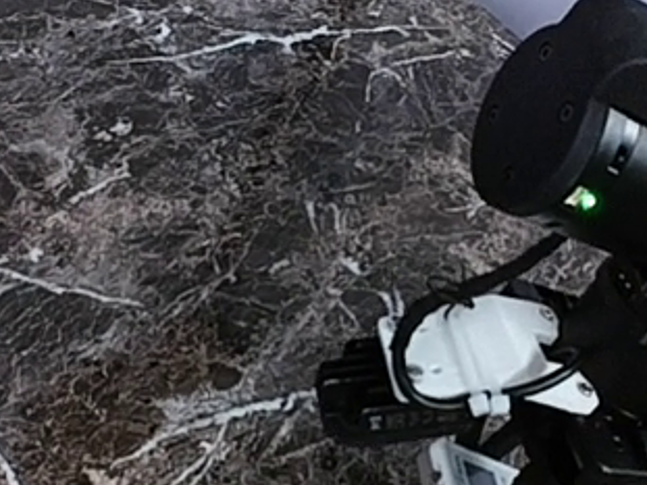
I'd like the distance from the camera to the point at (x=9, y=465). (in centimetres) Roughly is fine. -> Estimated at 28 centimetres.
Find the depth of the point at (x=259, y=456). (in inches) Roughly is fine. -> Somewhere near 13 inches.
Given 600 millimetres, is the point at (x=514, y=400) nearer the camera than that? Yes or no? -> yes
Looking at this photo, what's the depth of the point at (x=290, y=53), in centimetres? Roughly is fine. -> The depth is 54 centimetres.
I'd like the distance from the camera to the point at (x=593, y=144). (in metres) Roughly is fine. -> That's 0.17 metres.
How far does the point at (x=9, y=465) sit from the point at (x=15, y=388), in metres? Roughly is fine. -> 0.04 metres
